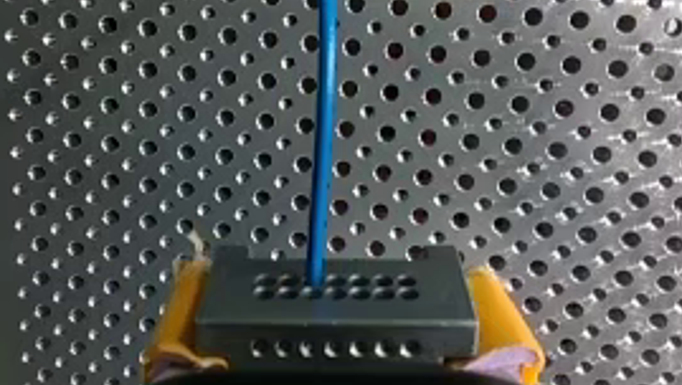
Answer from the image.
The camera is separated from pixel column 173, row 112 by 379 mm.
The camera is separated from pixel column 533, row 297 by 385 mm.
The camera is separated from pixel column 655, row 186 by 361 mm.
